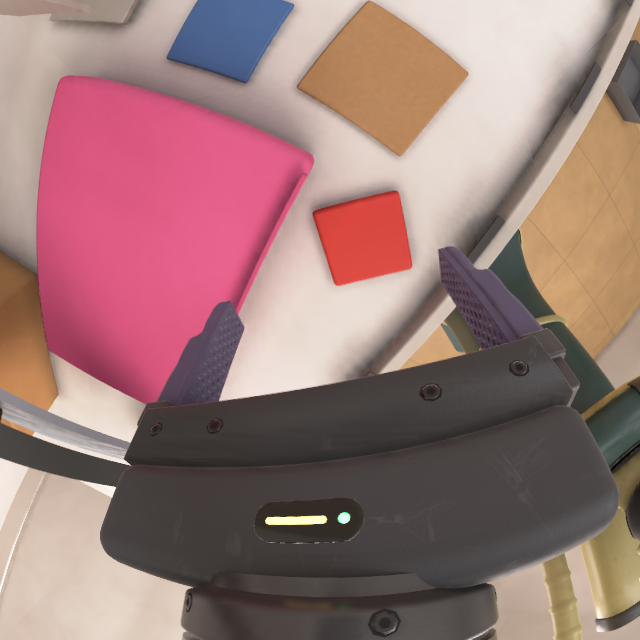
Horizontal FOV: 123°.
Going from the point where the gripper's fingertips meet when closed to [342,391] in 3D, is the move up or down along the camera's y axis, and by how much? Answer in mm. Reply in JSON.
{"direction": "down", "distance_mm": 31}

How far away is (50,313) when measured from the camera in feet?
0.81

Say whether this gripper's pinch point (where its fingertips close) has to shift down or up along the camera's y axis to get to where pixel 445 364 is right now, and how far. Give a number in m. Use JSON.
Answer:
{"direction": "down", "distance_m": 0.025}

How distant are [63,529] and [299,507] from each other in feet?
7.62

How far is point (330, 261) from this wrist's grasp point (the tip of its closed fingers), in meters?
0.11

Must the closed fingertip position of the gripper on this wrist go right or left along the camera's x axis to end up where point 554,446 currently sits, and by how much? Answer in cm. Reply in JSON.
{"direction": "right", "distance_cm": 3.3}

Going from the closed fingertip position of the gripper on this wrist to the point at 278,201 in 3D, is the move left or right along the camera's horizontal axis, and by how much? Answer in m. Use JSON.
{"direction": "left", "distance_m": 0.035}

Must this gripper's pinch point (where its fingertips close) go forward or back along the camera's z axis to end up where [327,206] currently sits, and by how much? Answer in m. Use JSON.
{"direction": "forward", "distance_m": 0.086}

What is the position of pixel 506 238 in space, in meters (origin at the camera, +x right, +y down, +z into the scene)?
(0.165, -0.072, 0.221)

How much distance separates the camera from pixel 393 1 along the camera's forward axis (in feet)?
0.42

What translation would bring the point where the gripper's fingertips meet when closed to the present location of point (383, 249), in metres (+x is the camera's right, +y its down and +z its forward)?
(0.048, -0.046, 0.098)

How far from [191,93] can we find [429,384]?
0.27 meters

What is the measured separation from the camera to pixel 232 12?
0.13 meters

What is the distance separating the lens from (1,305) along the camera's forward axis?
210mm

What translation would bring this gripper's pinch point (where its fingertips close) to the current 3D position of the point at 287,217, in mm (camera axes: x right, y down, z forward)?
(-35, -72, 92)

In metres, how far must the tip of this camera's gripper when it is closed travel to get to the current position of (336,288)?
0.13

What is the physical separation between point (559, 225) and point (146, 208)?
151.7cm

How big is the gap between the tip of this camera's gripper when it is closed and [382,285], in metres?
0.14

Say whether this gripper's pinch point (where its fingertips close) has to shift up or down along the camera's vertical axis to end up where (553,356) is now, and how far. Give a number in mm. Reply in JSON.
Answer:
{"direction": "down", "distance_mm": 26}

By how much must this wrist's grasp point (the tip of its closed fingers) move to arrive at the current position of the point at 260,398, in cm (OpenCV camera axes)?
(-2.2, 3.5, -8.2)
